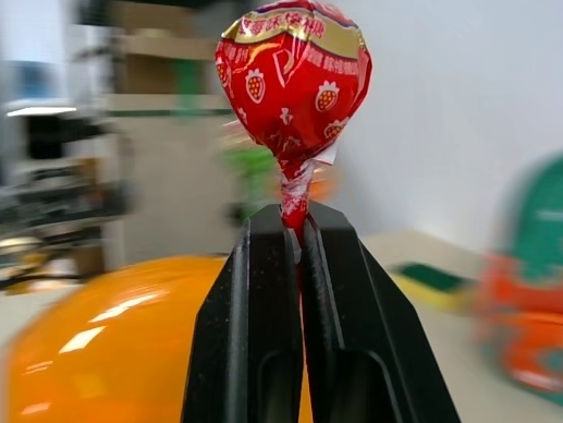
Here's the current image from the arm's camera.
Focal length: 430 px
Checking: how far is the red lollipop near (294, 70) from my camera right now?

around 0.078 meters

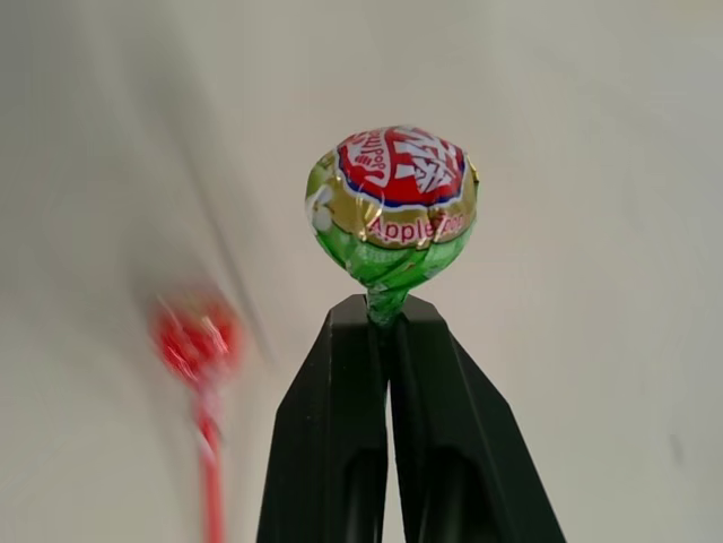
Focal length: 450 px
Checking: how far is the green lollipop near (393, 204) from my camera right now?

around 0.068 meters

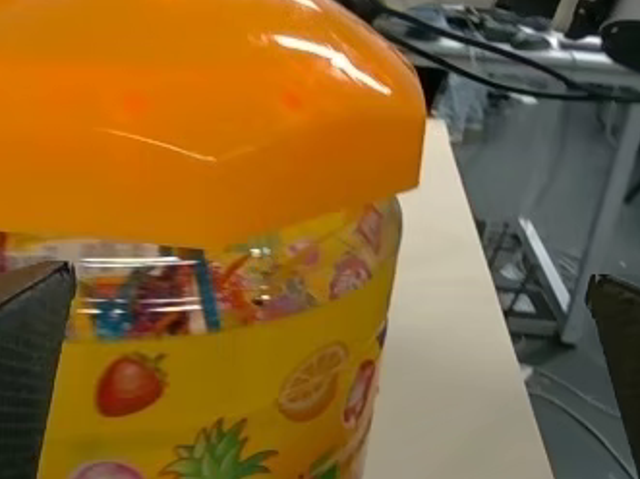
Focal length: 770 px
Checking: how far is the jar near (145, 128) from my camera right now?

around 0.116 meters

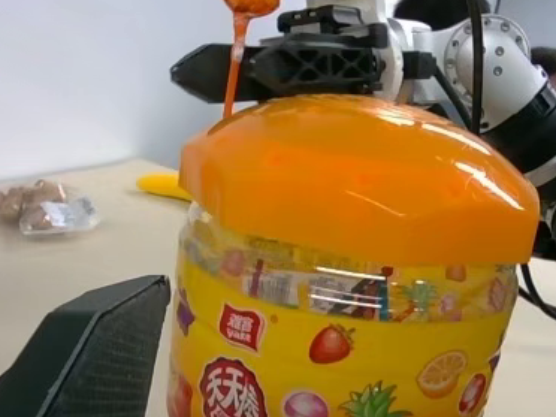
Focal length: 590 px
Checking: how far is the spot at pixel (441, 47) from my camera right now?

around 0.346 meters

